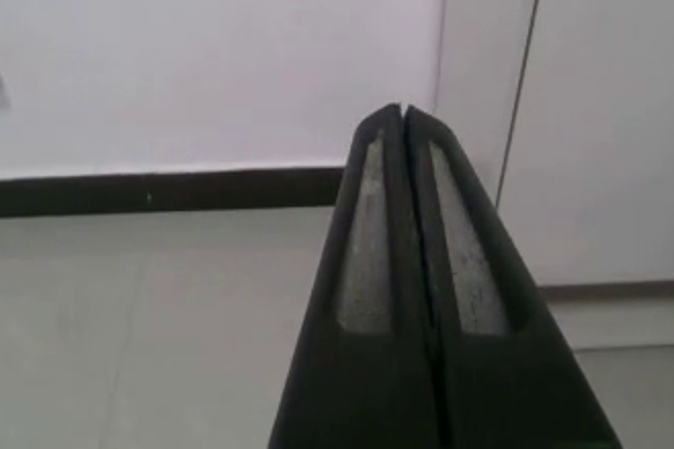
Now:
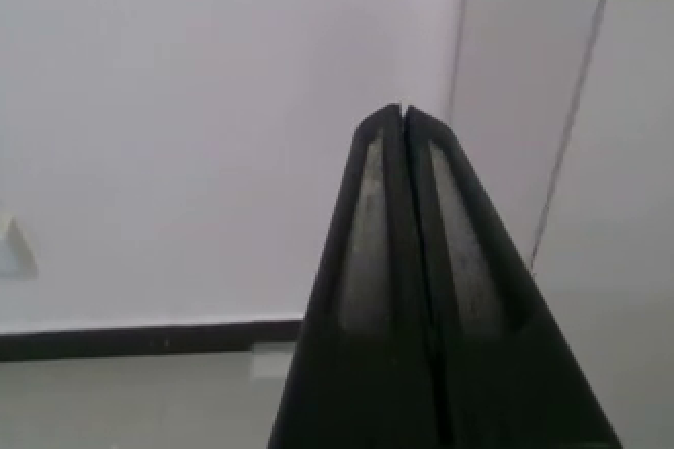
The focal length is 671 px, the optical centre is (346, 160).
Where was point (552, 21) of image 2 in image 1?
out of view
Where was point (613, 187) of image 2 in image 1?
out of view
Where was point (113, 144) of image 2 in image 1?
out of view
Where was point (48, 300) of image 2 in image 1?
[20, 139]
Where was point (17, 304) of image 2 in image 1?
out of view
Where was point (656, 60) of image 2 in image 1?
out of view
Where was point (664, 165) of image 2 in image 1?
out of view
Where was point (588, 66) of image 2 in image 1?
out of view
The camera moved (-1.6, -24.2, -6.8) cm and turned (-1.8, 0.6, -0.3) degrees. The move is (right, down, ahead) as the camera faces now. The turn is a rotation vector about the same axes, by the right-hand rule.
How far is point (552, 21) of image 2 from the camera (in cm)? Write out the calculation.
Same point in image 1: out of view, so can't triangulate
Depth by eye ≈ 41.2 cm
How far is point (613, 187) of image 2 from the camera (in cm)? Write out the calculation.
Same point in image 1: out of view, so can't triangulate
Depth by eye ≈ 44.4 cm
